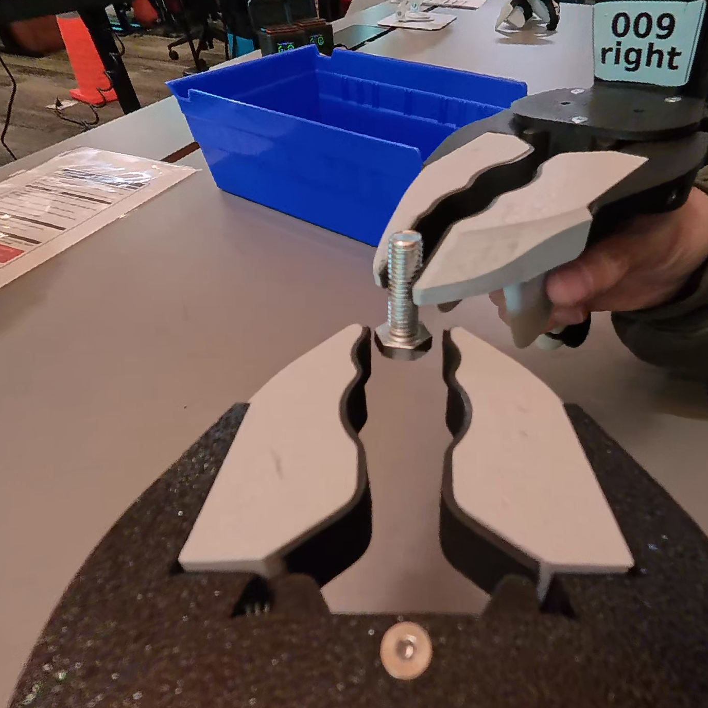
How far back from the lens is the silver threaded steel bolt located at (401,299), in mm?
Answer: 121 mm
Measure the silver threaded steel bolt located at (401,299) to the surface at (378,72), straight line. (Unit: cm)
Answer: 48.7 cm
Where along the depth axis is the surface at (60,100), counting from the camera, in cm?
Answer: 309.6 cm
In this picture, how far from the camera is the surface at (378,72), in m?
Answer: 0.495 m
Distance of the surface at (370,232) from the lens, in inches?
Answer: 15.2 in
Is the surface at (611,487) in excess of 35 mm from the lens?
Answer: Yes
